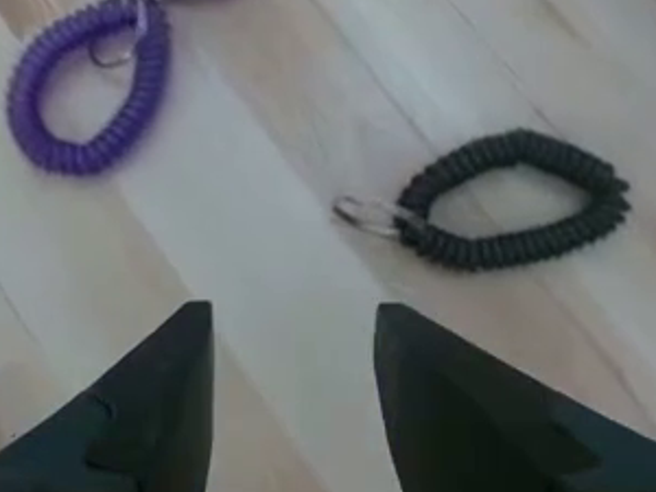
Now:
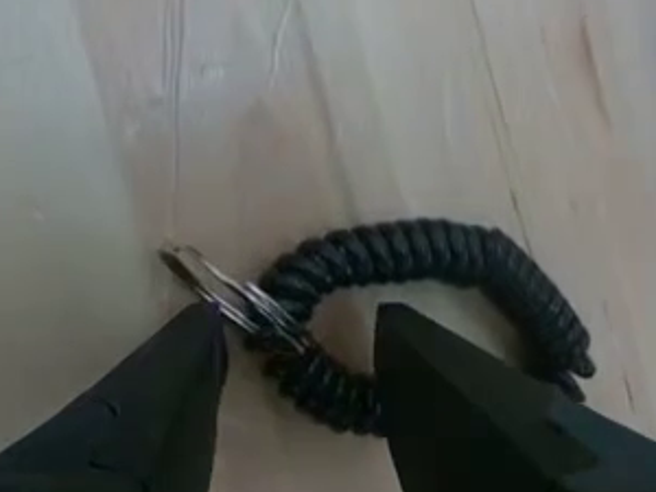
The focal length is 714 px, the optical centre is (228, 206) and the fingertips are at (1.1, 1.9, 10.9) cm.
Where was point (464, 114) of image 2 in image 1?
[482, 76]
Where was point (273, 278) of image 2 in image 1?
[404, 201]
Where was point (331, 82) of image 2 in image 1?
[398, 94]
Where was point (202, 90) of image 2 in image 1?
[330, 126]
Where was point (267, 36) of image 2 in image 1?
[355, 85]
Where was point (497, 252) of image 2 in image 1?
[527, 140]
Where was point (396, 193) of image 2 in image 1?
[457, 133]
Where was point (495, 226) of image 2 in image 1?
[519, 127]
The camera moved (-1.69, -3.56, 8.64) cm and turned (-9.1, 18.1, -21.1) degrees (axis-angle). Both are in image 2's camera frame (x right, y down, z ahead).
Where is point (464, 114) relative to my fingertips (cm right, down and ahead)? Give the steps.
In image 1: (482, 76)
Lens distortion: small
Without the rotation = (482, 76) rotated by (9.1, -18.1, 21.1) degrees = (303, 27)
Shift in x = 303 − 464 = -161 px
Pixels from centre = 303 − 228 = 75 px
Depth = (focal length × move right − pixels from centre × move ahead) / shift = (714 × (-1.69) − 75 × 8.64) / (-161) = (-1206.66 − 648) / (-161) = -1854.66 / (-161) = 11.5 cm
Right of the camera = (x − centre x) × depth / focal length = (464 − 228) × 11.5 / 714 = 3.8 cm
Down from the camera = (y − centre y) × depth / focal length = (114 − 206) × 11.5 / 714 = -1.5 cm
From the fingertips = (right, down, depth) − fingertips = (3.8, -1.5, 11.5) − (1.1, 1.9, 10.9) = (2.7, -3.4, 0.6) cm
Between the fingers? no
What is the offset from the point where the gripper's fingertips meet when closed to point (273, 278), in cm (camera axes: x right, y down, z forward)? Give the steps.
In image 1: (404, 201)
Lens distortion: small
Without the rotation = (404, 201) rotated by (9.1, -18.1, 21.1) degrees = (191, 112)
Shift in y = 112 − 278 = -166 px
Pixels from centre = 112 − 206 = -94 px
Depth = (focal length × move down − pixels from centre × move ahead) / shift = (714 × (-3.56) − (-94) × 8.64) / (-166) = (-2541.84 − (-812.16)) / (-166) = -1729.68 / (-166) = 10.4 cm
Right of the camera = (x − centre x) × depth / focal length = (273 − 228) × 10.4 / 714 = 0.7 cm
Down from the camera = (y − centre y) × depth / focal length = (278 − 206) × 10.4 / 714 = 1.0 cm
From the fingertips = (right, down, depth) − fingertips = (0.7, 1.0, 10.4) − (1.1, 1.9, 10.9) = (-0.4, -0.9, -0.5) cm
Between the fingers? yes
